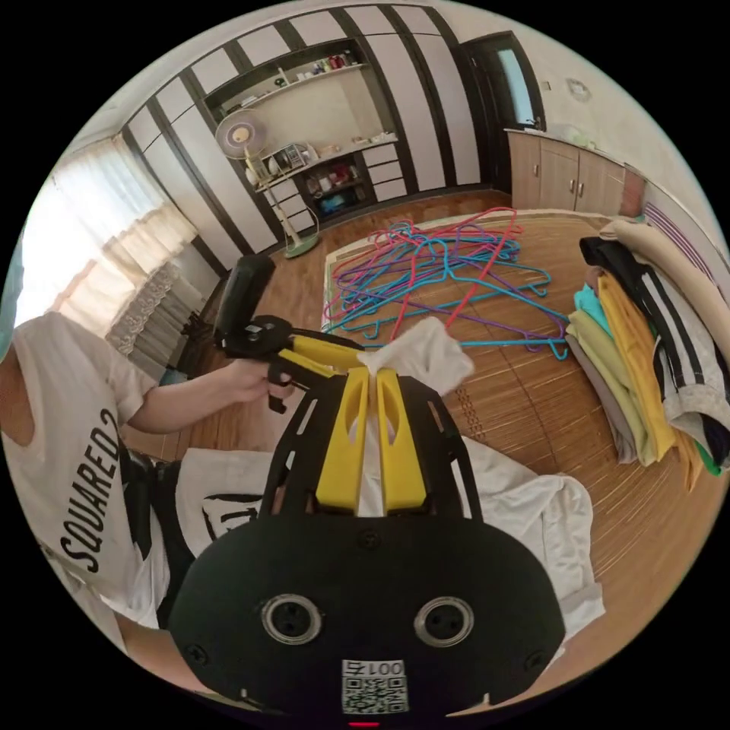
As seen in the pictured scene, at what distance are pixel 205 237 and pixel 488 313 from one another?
3472 mm

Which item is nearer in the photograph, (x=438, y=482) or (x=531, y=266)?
(x=438, y=482)

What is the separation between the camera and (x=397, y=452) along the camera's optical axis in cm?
7.2

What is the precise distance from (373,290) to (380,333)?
15.5 centimetres

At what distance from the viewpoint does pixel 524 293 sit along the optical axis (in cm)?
38.0

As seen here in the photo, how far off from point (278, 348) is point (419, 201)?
2811 mm

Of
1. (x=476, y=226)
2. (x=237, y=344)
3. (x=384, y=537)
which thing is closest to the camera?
(x=384, y=537)

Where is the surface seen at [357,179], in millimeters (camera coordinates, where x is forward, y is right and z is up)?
(1980, -109, 2333)

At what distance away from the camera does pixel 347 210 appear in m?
2.278

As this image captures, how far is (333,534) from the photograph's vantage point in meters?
0.044

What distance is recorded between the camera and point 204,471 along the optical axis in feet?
1.060

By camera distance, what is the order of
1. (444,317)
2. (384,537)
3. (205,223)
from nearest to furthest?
(384,537) < (444,317) < (205,223)

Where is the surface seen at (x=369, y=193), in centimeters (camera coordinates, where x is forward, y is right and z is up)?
(208.7, 4.0, 218.2)

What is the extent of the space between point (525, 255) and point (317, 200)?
109.30 inches

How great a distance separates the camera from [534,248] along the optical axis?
0.441 meters

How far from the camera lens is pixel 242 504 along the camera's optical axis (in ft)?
0.965

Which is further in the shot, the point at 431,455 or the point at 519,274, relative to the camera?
the point at 519,274

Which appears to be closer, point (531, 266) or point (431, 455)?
point (431, 455)

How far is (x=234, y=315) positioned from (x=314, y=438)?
0.583 feet

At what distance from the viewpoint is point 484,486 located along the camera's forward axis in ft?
0.762

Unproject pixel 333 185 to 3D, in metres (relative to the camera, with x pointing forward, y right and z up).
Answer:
(2.071, -0.410, 2.335)

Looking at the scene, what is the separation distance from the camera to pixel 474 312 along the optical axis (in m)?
0.396

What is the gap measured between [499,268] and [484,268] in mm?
43
